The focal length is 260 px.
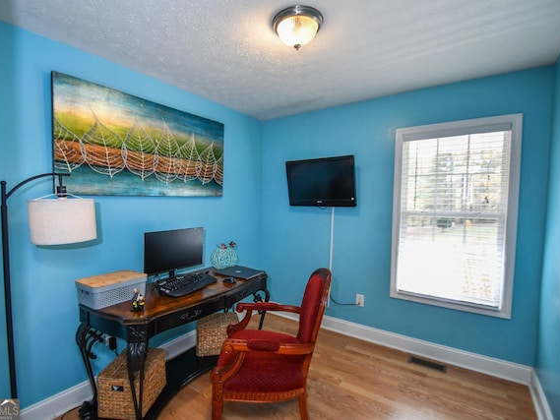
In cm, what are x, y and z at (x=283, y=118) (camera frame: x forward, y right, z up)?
(326, 4, 113)

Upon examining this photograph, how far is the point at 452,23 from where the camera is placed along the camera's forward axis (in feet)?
5.00

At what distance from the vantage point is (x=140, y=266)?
7.06ft

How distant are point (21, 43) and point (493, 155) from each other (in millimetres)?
3361

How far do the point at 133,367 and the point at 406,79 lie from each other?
9.34ft

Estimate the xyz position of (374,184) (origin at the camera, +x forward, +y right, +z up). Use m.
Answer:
(2.70, 0.95, 0.26)

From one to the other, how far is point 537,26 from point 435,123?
88 centimetres

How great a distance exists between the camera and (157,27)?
4.98 feet

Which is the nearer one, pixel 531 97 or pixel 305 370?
pixel 305 370

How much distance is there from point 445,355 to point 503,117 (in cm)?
205

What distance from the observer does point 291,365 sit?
5.48 feet

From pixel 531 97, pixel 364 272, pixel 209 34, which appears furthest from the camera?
pixel 364 272

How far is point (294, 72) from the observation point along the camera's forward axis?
2.09 metres

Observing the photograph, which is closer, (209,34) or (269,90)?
(209,34)

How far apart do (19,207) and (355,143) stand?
108 inches

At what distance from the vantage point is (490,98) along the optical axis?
2.18m

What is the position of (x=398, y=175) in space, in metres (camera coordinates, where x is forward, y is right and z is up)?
(2.55, 1.12, 0.33)

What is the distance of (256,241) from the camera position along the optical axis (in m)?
3.39

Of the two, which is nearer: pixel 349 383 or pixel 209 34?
pixel 209 34

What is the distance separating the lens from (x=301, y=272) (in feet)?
10.4

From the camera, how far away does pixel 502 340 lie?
7.19 ft

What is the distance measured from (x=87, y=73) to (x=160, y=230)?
4.13 ft

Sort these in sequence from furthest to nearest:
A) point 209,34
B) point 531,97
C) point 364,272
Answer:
point 364,272
point 531,97
point 209,34
